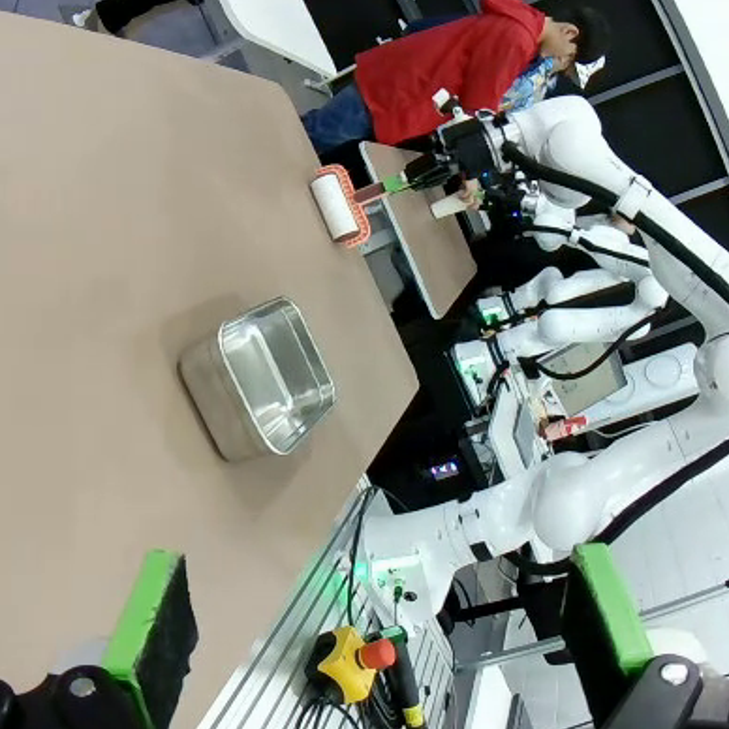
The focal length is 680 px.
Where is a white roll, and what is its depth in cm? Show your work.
Position in the image: (327, 190)
Edges: (321, 175), (348, 238)
Size in pixels = √((348 − 321)² + (238 − 175)²) = 69 px
Real size ≈ 11.2 cm
Distance = focal length × real size / size in pixels = 680 × 11.2 / 69 = 110.4 cm
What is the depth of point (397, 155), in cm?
242.8
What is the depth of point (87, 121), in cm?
56.7
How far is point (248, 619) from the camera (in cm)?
53.7
